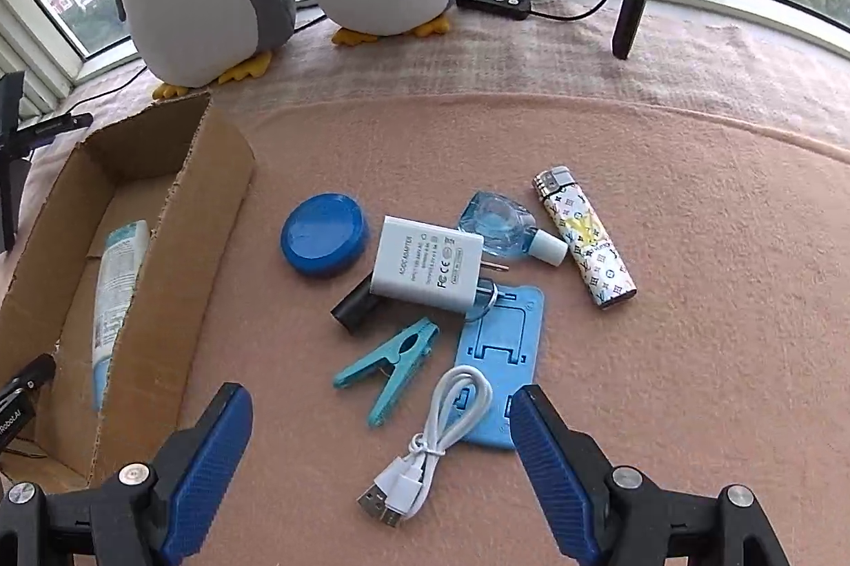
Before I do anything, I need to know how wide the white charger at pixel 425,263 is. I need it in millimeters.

46 millimeters.

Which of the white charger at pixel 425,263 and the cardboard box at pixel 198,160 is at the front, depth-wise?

The white charger.

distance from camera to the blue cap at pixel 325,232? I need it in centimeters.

23.0 centimeters.

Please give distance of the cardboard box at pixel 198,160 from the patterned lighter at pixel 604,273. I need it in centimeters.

22.2 centimeters.

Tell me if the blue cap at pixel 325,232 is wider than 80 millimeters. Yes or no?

No.

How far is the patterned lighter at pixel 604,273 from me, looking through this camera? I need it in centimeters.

18.3 centimeters.

